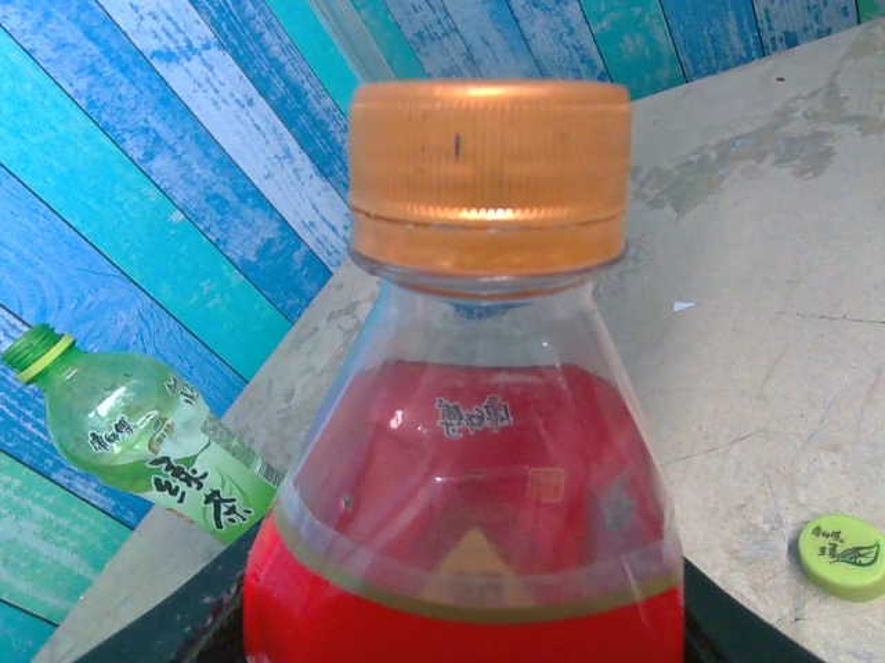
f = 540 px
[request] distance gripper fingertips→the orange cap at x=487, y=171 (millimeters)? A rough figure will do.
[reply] 69 mm
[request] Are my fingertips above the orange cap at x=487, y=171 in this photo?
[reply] no
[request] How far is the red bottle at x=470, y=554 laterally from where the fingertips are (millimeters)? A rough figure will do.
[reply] right 2 mm
